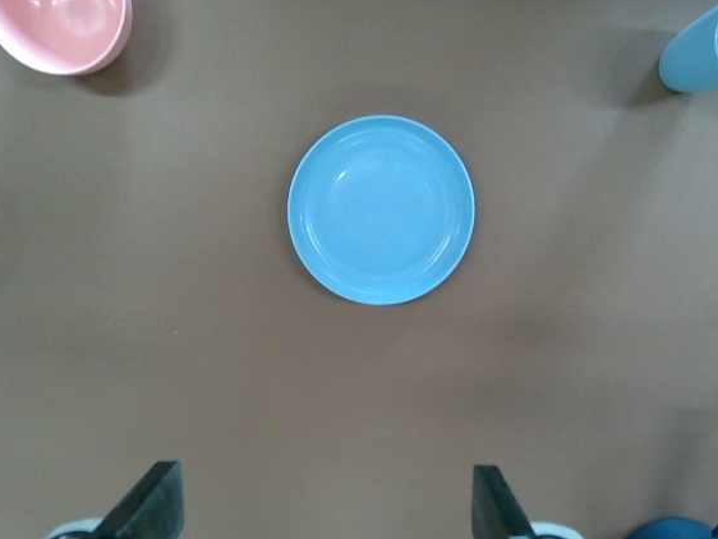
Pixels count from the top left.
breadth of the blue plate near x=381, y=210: 20 cm
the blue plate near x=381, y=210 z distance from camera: 55 cm
